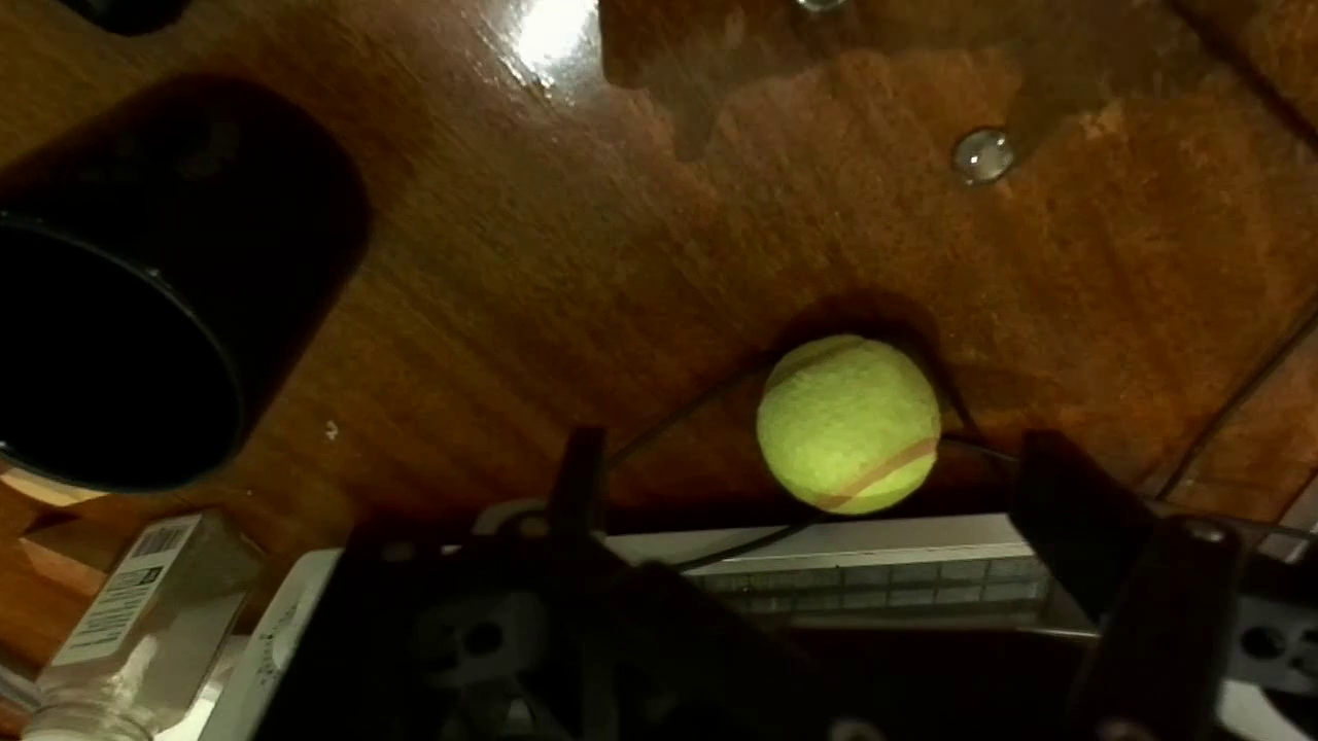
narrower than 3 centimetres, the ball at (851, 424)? no
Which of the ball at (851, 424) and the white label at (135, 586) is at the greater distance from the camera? Of the two, the ball at (851, 424) and the white label at (135, 586), the farther is the white label.
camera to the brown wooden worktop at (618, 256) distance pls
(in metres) The brown wooden worktop at (618, 256) lies at roughly 0.267 metres from the camera.
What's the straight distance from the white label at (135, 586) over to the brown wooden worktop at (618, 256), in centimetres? The distance from the white label at (135, 586) to the brown wooden worktop at (618, 256) is 24.6 centimetres.
